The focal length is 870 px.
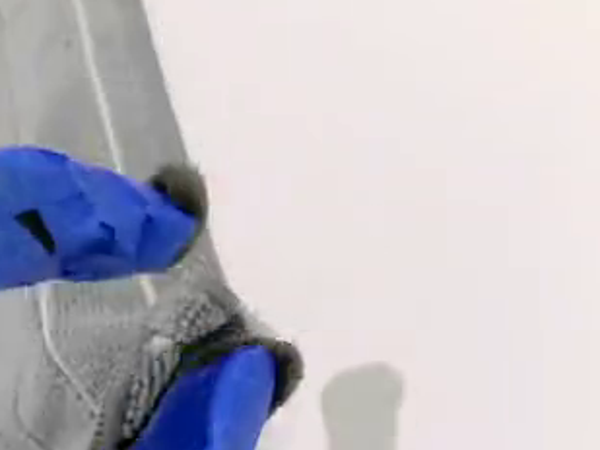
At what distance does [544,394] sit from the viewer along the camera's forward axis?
0.147m

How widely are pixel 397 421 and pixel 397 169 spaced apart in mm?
59

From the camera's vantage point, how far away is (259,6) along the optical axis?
265 millimetres

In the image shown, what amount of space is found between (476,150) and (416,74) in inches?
1.26

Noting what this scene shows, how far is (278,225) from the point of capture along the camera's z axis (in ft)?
0.706

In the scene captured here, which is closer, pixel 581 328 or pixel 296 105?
pixel 581 328

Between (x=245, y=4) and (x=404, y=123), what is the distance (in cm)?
9.2

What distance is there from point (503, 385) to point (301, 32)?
128 millimetres

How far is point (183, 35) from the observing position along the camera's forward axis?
0.291 meters

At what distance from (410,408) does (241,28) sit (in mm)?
144

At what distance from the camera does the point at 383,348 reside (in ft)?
0.576

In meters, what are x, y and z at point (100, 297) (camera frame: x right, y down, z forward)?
(-0.053, 0.020, 0.236)

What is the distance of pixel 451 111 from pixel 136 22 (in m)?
0.159

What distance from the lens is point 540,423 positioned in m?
0.146

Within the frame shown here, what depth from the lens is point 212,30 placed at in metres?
0.279

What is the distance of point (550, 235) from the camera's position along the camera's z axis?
161 mm

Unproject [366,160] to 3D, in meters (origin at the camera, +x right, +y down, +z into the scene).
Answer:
(0.015, -0.015, 0.205)

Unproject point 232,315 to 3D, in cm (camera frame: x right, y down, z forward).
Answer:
(-1.6, 2.2, 21.2)

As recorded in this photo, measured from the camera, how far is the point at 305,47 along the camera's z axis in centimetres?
24.1
